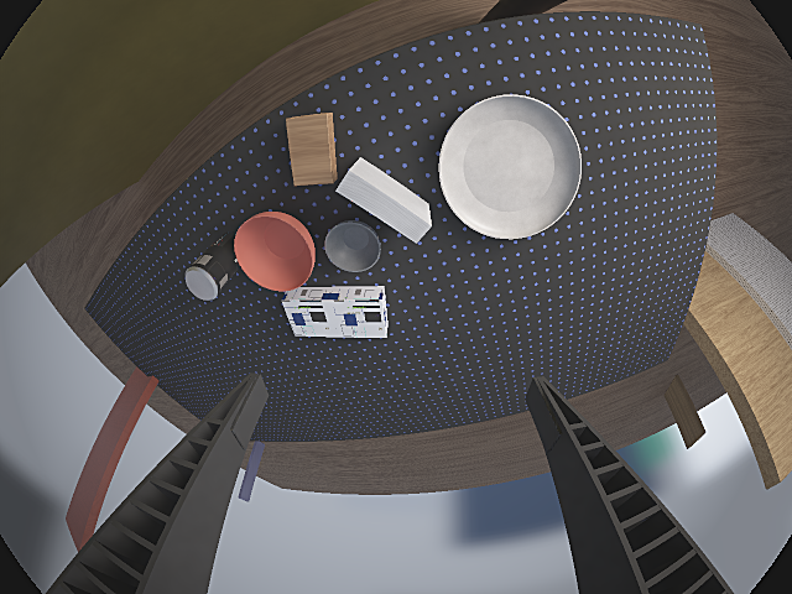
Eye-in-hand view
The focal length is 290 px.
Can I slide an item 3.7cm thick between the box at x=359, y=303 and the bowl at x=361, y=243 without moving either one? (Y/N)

Y

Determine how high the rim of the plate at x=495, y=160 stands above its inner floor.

about 2.2cm

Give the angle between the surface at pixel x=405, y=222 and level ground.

about 0 degrees

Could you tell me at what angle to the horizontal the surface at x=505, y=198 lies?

about 0 degrees

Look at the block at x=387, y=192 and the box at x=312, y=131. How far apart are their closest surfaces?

about 1.8cm

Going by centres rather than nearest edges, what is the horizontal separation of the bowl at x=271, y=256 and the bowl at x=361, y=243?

about 12.6cm

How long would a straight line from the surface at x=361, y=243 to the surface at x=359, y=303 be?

about 10.3cm

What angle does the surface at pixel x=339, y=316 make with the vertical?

about 90 degrees

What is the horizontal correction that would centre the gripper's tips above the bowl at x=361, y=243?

about 14.1cm

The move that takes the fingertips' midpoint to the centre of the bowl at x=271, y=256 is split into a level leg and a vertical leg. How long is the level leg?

about 23.9cm

